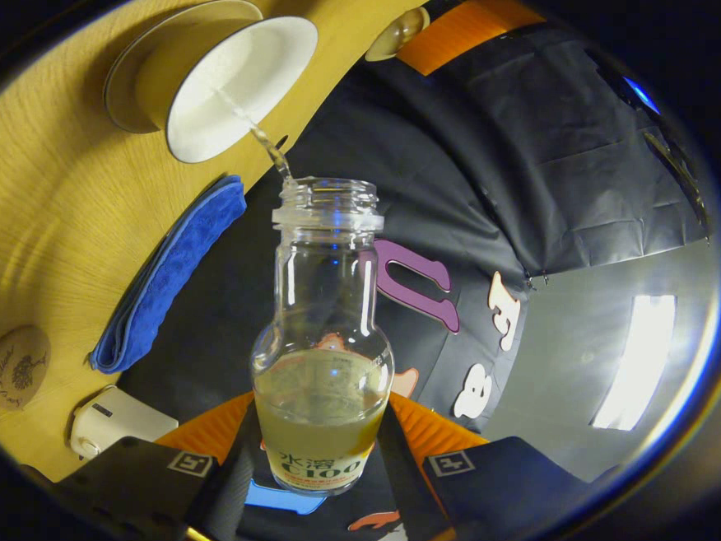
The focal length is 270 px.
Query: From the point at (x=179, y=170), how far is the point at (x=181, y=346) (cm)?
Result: roughly 40 cm
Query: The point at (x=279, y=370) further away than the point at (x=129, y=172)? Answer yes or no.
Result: no
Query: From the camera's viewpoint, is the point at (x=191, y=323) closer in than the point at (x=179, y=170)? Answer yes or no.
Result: no
